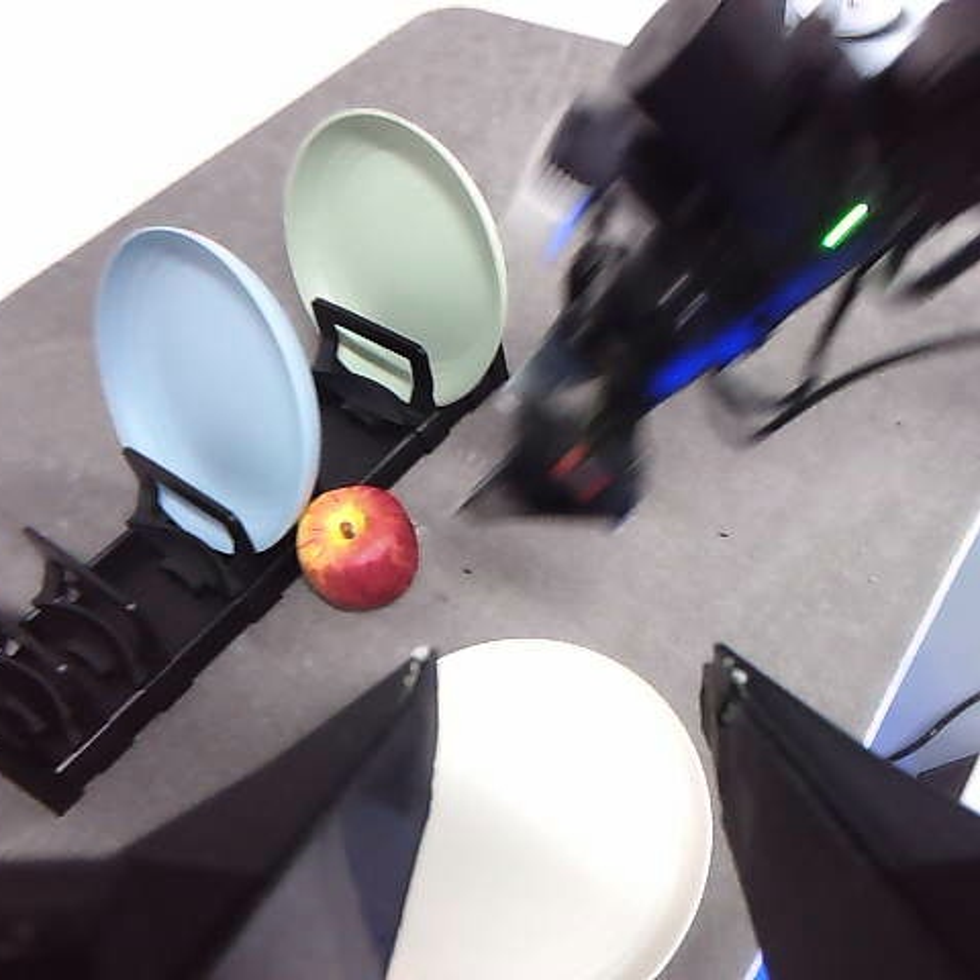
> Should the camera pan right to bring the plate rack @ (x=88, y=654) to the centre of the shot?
No
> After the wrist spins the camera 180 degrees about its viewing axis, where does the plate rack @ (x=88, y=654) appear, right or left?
Right
